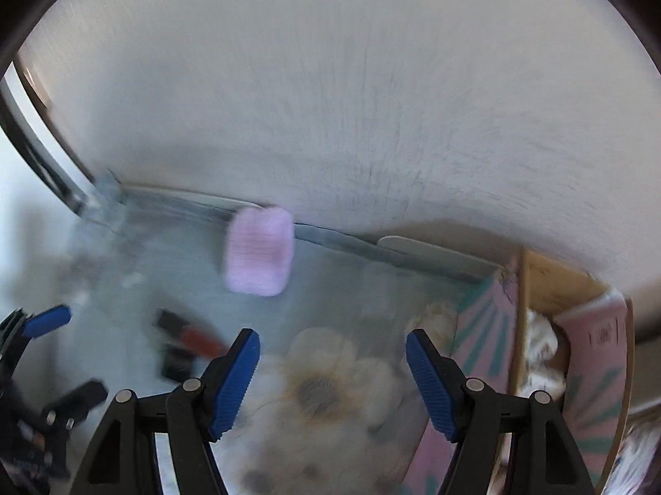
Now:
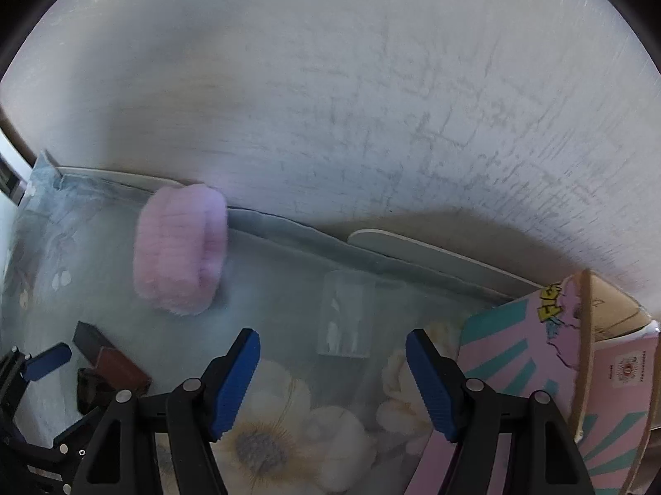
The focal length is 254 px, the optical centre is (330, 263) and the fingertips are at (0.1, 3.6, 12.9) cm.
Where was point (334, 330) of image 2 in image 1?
[369, 305]
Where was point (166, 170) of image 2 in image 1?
[244, 195]
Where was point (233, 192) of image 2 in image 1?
[297, 212]
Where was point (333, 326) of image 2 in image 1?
[368, 302]
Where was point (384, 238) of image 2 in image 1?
[401, 241]
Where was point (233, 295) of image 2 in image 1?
[299, 283]
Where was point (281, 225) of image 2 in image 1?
[331, 235]
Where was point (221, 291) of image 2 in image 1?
[290, 281]
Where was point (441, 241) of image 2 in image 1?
[437, 240]
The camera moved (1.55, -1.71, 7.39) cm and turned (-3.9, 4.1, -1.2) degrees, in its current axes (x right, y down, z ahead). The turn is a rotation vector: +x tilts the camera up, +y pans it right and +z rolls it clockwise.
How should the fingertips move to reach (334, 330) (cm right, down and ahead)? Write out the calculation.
Match in image 1: (369, 305)
Lens distortion: small
Corrected for the turn = (369, 305) rotated by (3.9, -4.1, 1.2) degrees = (350, 288)
Disparity in y = 288 − 330 = -42 px
Pixels from centre = 288 − 263 = 25 px
Depth = (focal length × move down − pixels from centre × move ahead) / disparity = (254 × (-1.71) − 25 × 7.39) / (-42) = (-434.34 − 184.75) / (-42) = -619.09 / (-42) = 14.7 cm
Right of the camera = (x − centre x) × depth / focal length = (334 − 330) × 14.7 / 254 = 0.2 cm
Down from the camera = (y − centre y) × depth / focal length = (330 − 263) × 14.7 / 254 = 3.9 cm
Offset = (right, down, depth) − fingertips = (0.2, 3.9, 14.7) − (0.1, 3.6, 12.9) = (0.1, 0.3, 1.8) cm
Would the fingertips close on that exact spot? no
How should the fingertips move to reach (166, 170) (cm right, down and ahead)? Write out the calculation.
Match in image 1: (244, 195)
Lens distortion: too large to triangulate
Depth by eye ≈ 14.6 cm
Right of the camera ≈ -11.9 cm
Down from the camera ≈ -6.8 cm
Offset = (right, down, depth) − fingertips = (-11.9, -6.8, 14.6) − (0.1, 3.6, 12.9) = (-12.0, -10.4, 1.7) cm
Would the fingertips close on that exact spot? no
